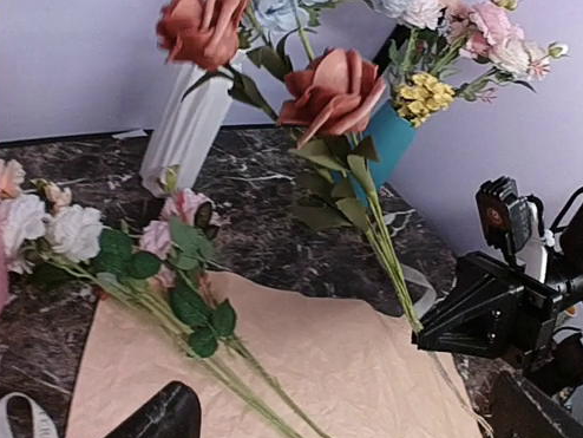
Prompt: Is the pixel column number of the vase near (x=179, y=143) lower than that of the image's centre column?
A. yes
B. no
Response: A

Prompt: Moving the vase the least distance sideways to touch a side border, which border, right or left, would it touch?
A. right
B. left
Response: B

